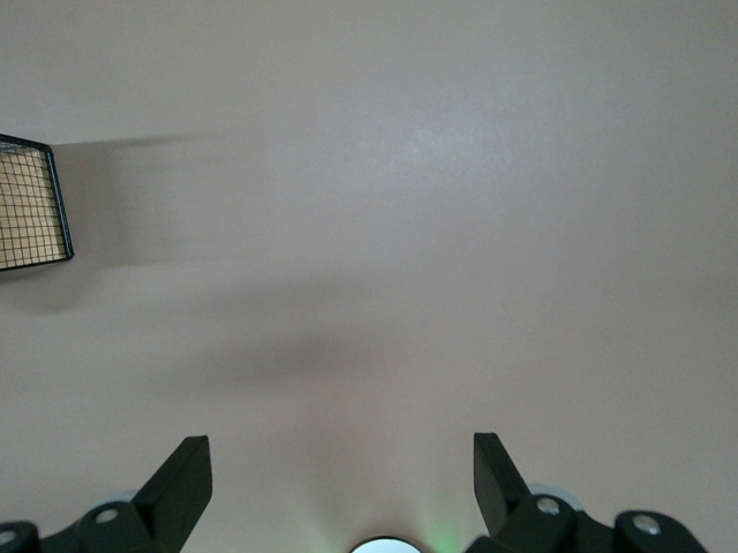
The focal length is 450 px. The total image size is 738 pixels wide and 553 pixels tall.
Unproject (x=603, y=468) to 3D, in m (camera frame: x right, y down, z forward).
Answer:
(0.363, 0.298, 0.692)

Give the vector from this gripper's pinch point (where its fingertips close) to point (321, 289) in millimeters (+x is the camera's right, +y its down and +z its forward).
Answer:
(-62, -43, 478)

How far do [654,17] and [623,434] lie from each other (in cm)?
59.5

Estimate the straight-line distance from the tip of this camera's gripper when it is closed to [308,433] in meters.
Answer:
0.552

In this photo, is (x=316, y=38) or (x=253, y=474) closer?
(x=316, y=38)

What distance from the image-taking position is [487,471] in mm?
129

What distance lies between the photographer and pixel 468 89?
0.597 metres

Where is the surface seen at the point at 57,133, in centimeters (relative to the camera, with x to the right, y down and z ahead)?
(-42.9, -19.8, 60.1)

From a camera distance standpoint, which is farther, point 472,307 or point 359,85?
point 472,307

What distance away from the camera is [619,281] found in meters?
0.642

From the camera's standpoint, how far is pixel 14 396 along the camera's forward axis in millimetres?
664

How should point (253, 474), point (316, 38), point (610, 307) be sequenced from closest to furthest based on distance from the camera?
point (316, 38), point (610, 307), point (253, 474)

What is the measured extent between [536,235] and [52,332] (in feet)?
2.352

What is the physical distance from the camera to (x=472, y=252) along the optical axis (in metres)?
0.634

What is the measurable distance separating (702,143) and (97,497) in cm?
103.8

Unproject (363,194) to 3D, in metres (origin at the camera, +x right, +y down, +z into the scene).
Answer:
(-0.011, -0.117, 0.620)

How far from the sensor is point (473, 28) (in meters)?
0.584

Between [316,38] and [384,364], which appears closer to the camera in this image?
[316,38]

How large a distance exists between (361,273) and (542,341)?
0.937 ft

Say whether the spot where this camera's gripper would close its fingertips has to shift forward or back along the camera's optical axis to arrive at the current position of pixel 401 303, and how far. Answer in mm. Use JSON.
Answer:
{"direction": "forward", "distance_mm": 482}

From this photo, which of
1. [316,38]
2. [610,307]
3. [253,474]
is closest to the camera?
[316,38]

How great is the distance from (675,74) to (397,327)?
51.1 centimetres

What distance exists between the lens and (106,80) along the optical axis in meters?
0.590

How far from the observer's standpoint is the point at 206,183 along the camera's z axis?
61.5cm

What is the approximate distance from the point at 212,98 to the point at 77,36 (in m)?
0.189

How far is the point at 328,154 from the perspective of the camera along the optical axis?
2.002 ft

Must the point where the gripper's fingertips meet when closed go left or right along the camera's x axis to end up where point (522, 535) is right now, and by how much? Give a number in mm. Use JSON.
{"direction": "right", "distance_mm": 43}
